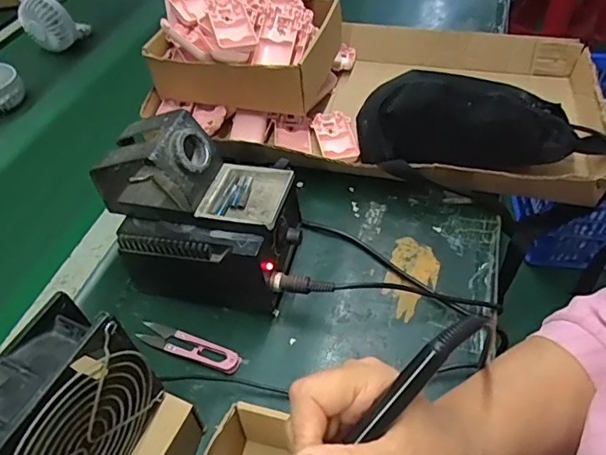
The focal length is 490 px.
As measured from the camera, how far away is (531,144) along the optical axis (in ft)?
1.769

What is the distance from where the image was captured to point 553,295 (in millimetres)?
1402

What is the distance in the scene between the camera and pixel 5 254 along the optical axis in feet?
2.505

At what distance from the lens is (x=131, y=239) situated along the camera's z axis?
1.430ft

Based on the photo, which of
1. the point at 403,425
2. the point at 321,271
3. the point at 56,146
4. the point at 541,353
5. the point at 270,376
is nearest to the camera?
the point at 403,425

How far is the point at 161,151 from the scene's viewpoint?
1.292 ft

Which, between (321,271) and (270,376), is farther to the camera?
(321,271)

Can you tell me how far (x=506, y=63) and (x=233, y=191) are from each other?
1.643 feet

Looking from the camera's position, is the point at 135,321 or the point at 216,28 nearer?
the point at 135,321

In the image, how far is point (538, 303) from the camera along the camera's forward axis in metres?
1.395

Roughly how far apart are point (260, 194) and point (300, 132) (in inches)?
8.82

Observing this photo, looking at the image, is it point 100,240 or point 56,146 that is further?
point 56,146

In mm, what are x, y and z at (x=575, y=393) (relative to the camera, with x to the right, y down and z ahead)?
(179, 109, 321)

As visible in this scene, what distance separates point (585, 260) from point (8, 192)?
54.38 inches

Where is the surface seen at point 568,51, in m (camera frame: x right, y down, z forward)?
(0.373, -0.247, 0.690)

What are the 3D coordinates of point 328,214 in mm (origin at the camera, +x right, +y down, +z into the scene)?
(28, -14, 551)

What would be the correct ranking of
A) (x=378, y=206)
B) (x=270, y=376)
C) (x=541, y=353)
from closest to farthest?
1. (x=541, y=353)
2. (x=270, y=376)
3. (x=378, y=206)

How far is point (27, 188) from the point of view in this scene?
77.3 centimetres

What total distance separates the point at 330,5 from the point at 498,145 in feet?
0.974

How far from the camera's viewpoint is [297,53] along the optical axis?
59.3 centimetres

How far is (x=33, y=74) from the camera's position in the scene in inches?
31.57

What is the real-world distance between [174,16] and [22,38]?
0.379 metres

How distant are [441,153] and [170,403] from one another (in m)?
0.380
